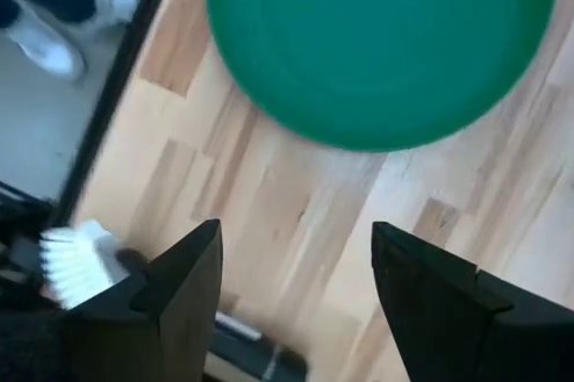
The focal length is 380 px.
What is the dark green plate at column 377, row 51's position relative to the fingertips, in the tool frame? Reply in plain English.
Roughly 8.0cm right, 4.3cm up and 22.0cm forward.
